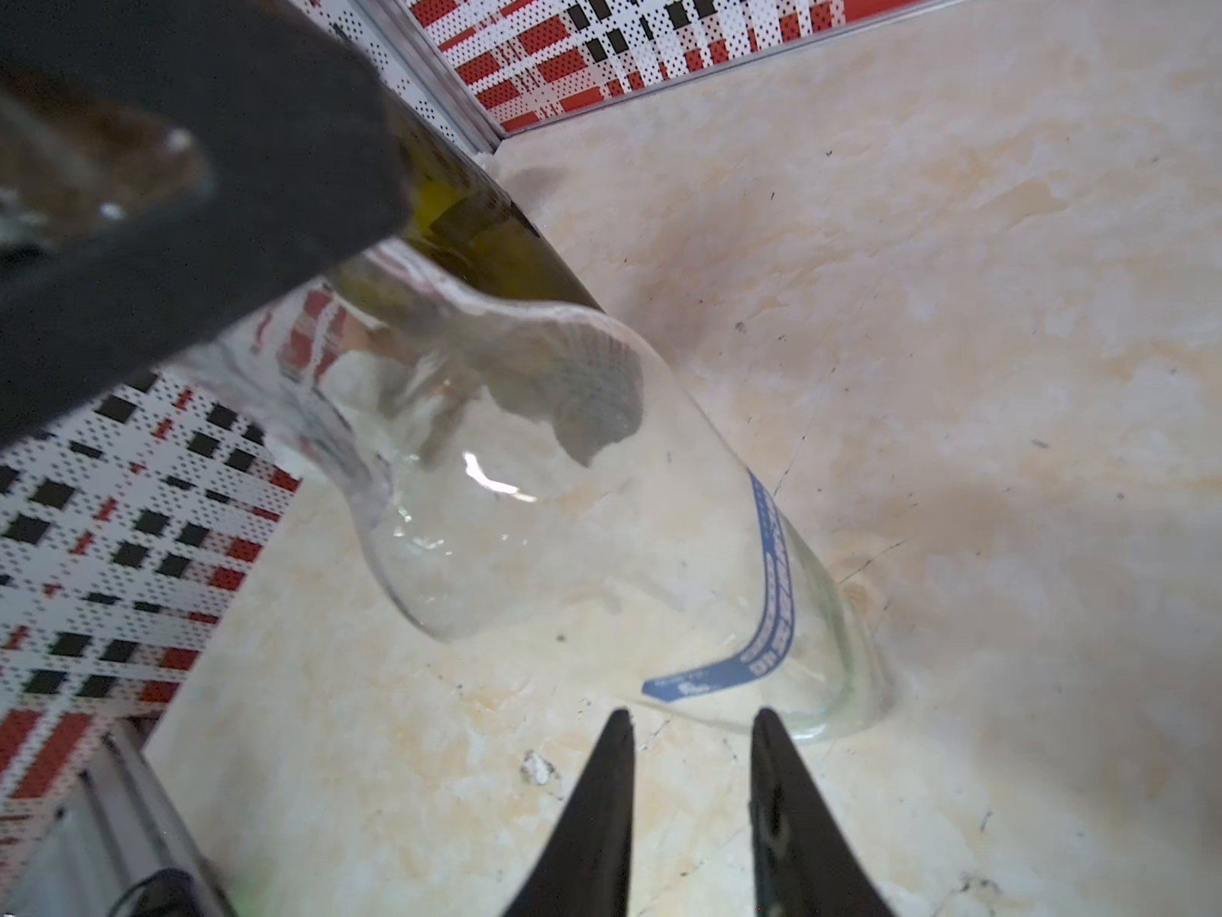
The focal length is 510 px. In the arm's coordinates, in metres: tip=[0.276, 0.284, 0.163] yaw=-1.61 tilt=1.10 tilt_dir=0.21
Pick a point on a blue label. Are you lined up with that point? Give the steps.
Blue label: pixel (764, 654)
Going straight down, the gripper lands at: (848, 784)
Offset right in the picture ≈ 0.008 m (measured in the arm's xy plane; from this camera angle, the point appears left of the landing spot)
Offset up in the picture ≈ 0.019 m
Picture right, in the arm's axes = (cos(yaw), sin(yaw)) = (cos(-1.61), sin(-1.61)) = (-0.039, -0.999)
Picture up, in the arm's axes = (-sin(yaw), cos(yaw)) = (0.999, -0.039)
Move = offset right × picture right + offset up × picture up = 0.008 × (-0.039, -0.999) + 0.019 × (0.999, -0.039) = (0.019, -0.009) m
Target = tip + move = (0.276, 0.284) + (0.019, -0.009) = (0.295, 0.275) m
Distance to move = √(0.019² + (-0.009)²) = 0.021 m
Lined up (within 0.02 m)? 0.021 ≥ 0.02, so no
